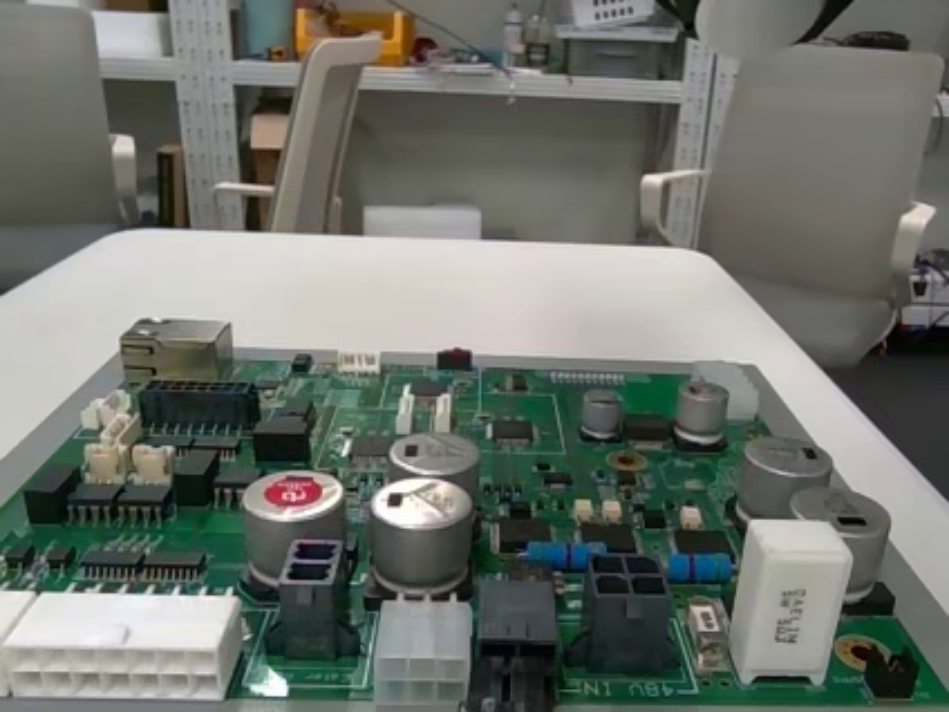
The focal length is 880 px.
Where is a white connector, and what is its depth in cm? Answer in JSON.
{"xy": [57, 645], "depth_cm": 12.5}
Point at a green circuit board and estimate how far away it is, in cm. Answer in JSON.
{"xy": [553, 462], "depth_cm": 20.7}
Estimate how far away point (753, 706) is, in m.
0.135
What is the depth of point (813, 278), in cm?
187.1
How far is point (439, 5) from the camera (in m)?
2.921
